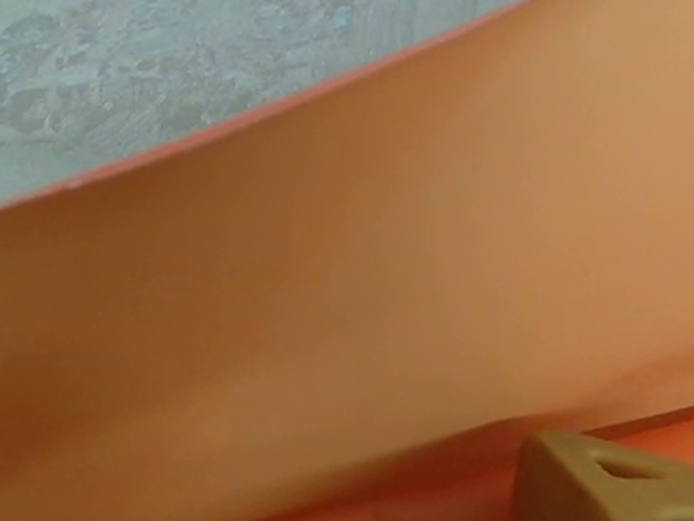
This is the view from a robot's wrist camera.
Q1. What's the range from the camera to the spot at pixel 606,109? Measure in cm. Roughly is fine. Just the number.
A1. 8

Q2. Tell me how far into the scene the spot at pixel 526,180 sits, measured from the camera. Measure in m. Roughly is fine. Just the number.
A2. 0.08

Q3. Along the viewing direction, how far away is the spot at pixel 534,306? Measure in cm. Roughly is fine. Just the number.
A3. 9

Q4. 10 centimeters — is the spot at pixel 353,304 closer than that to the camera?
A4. yes

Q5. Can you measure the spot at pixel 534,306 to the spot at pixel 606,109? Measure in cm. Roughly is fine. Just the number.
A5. 2

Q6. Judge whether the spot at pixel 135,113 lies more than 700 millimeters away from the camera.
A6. no

